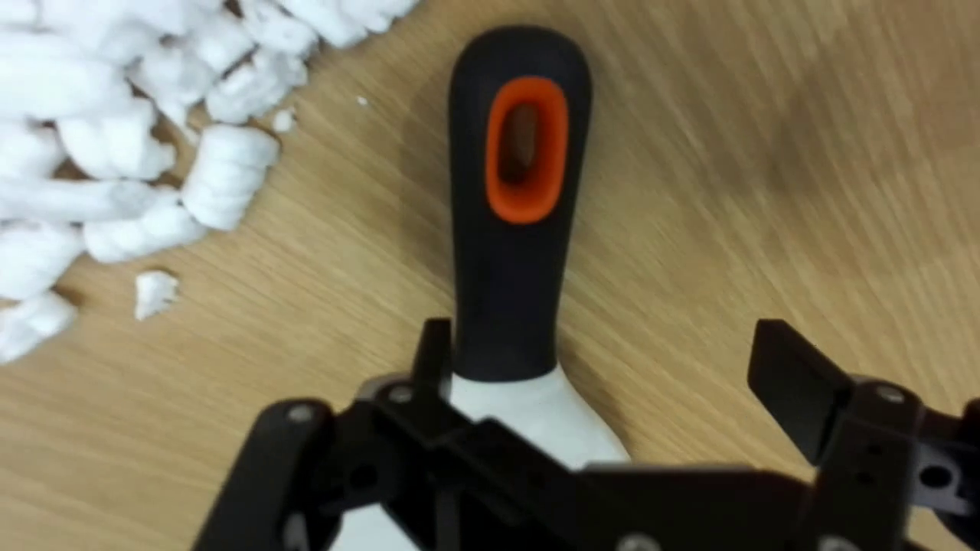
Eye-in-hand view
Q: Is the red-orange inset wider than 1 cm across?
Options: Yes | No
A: Yes
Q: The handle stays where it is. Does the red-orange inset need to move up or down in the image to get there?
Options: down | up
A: up
